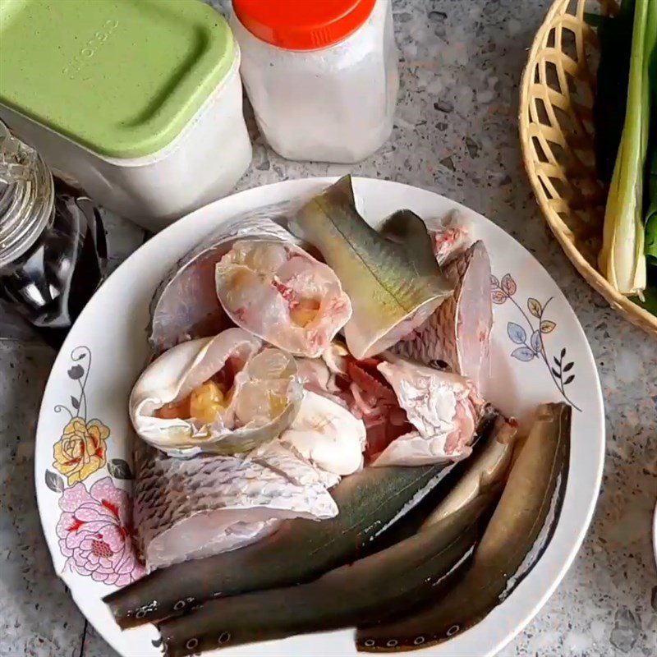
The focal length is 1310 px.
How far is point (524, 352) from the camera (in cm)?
63.1
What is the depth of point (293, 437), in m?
0.597
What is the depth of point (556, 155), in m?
0.683
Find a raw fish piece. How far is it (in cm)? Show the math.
Location: (284, 547)
Endpoints: (117, 621), (452, 466)
Size in the image = √((452 − 117)² + (621 − 466)²) = 369 px
Real size ≈ 17.0 cm
Distance = focal length × real size / size in the image = 1310 × 17.0 / 369 = 60.4 cm
